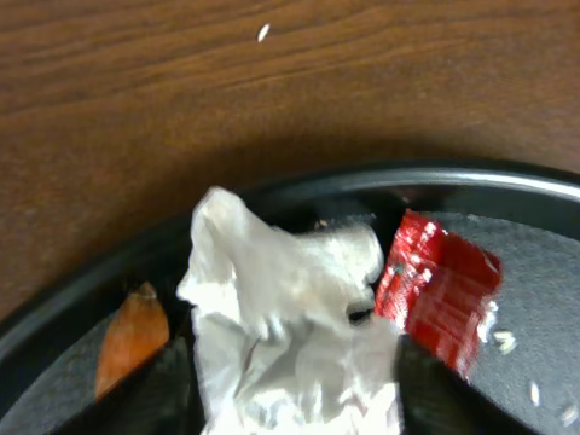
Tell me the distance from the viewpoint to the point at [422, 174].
~11.4 centimeters
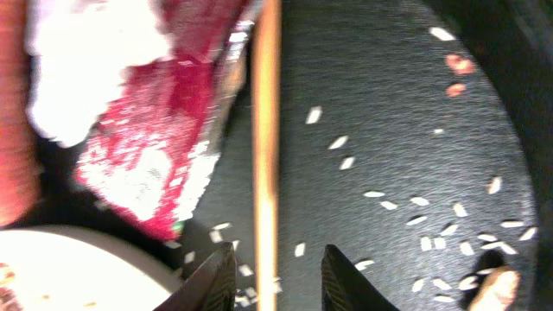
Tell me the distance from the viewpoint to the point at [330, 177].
~12.2 centimeters
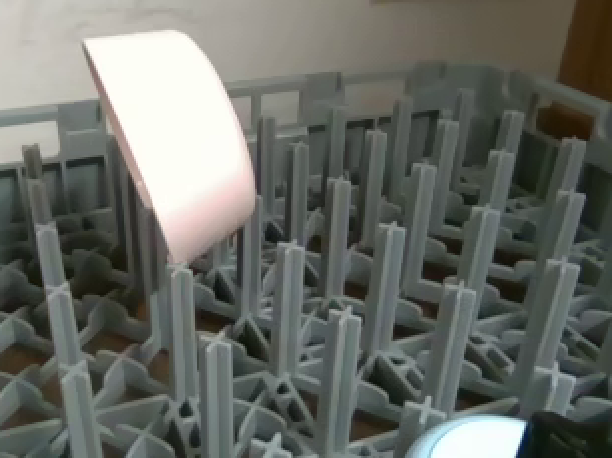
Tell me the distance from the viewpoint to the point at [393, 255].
~35.0 centimeters
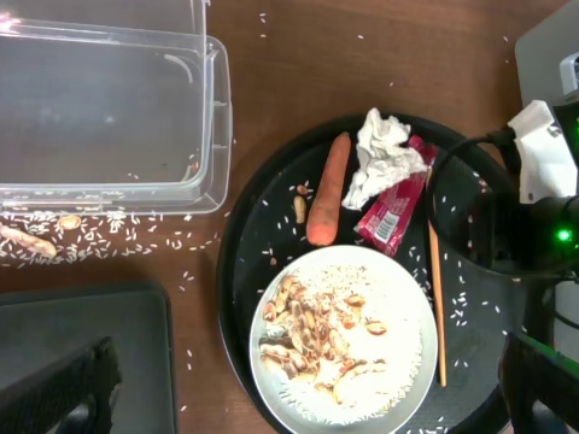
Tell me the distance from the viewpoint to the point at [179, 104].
~40.8 centimeters
